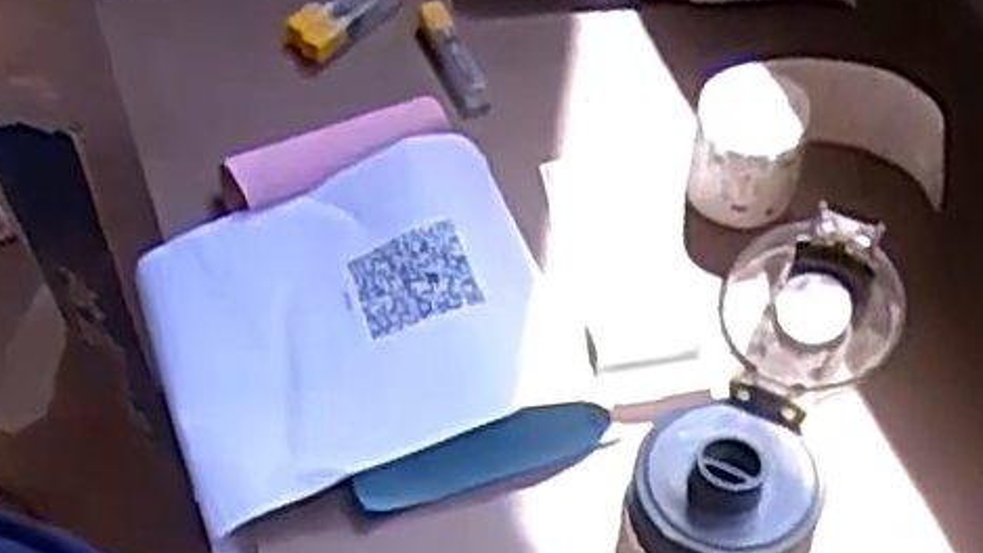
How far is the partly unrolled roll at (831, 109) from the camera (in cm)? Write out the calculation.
Edges: (692, 152), (944, 125)
Physical size ≈ 15.1 cm
Size in pixels = sqrt((944 - 692)^2 + (152 - 125)^2) = 253 px
Focal length ≈ 1370 px
Distance = focal length * physical size / size in pixels = 1370 * 15.1 / 253 = 81.8 cm
